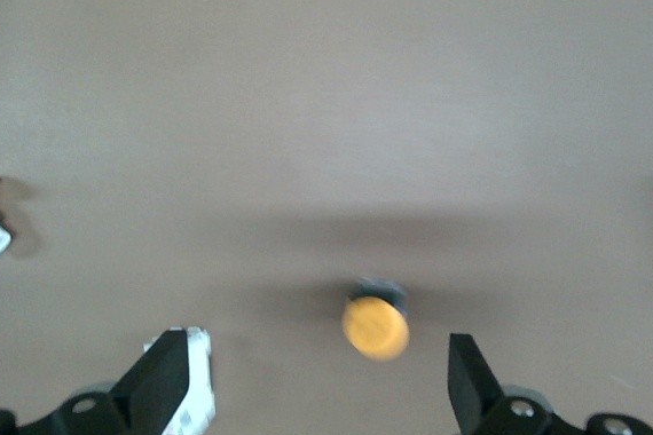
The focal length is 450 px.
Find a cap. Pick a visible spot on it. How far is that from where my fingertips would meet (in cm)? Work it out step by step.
Where the fingertips would meet: pixel (323, 345), depth ≈ 16.4 cm
Cap: pixel (374, 326), depth ≈ 30.2 cm
Forward = object depth − fingertip depth = 30.2 − 16.4 = 13.8 cm
Right of the fingertips ≈ 2.6 cm
Down from the fingertips ≈ 3.8 cm
Distance = √(forward² + right² + down²) = √(13.8² + 2.6² + 3.8²) = 14.5 cm
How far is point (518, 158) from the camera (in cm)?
36.5
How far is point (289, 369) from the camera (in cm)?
38.9
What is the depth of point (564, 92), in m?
0.360
